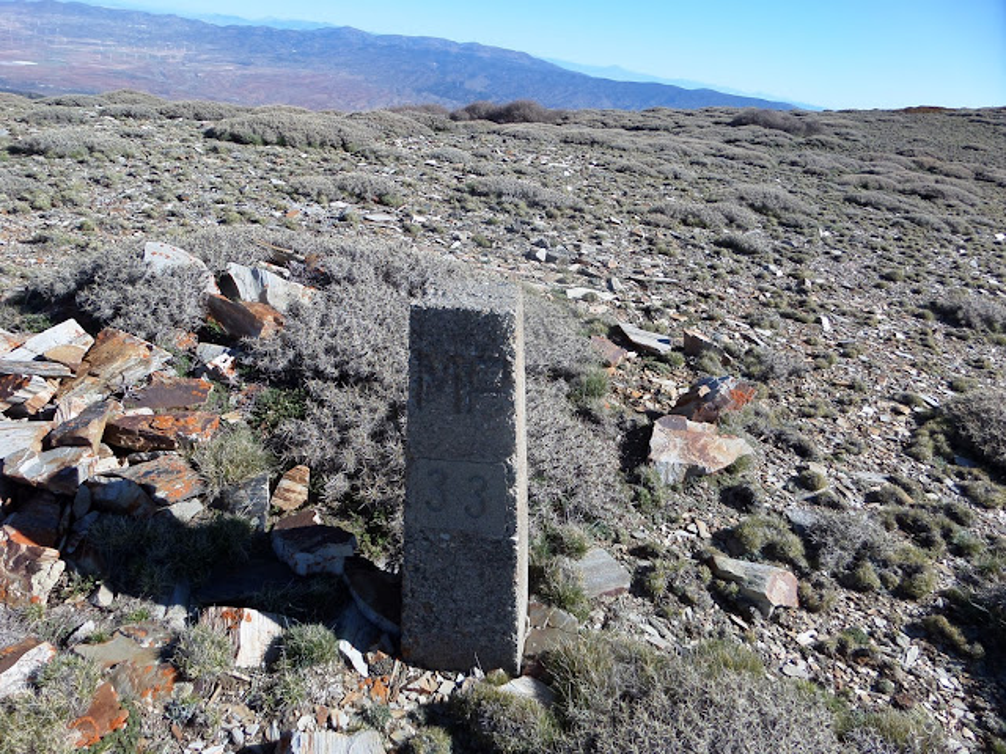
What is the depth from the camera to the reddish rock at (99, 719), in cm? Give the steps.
Edge pixels: (73, 743), (128, 711)
Real size across the line of sight ≈ 31.0 cm
Apparent size = √((128 - 73)² + (743 - 711)²) = 64 px
Focal length ≈ 590 px
Distance = focal length · real size / apparent size = 590 · 31.0 / 64 = 285.8 cm
